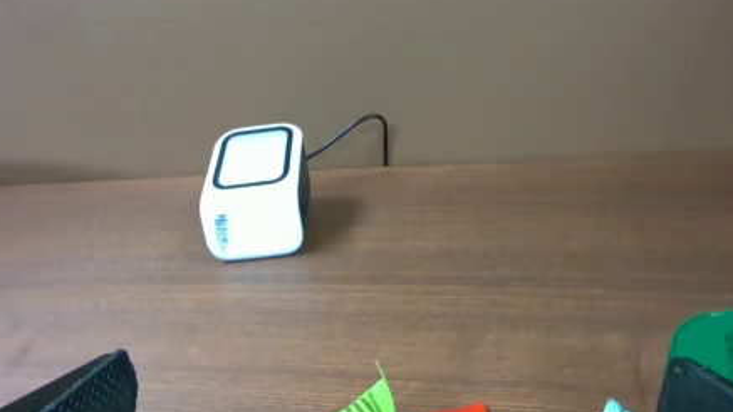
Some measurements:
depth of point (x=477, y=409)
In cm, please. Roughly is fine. 31 cm
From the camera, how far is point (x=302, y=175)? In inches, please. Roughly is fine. 20 in
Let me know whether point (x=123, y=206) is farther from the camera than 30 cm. yes
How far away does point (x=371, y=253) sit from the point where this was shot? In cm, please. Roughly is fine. 48 cm
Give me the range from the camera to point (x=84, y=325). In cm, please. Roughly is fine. 45 cm
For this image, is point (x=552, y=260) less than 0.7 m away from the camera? yes
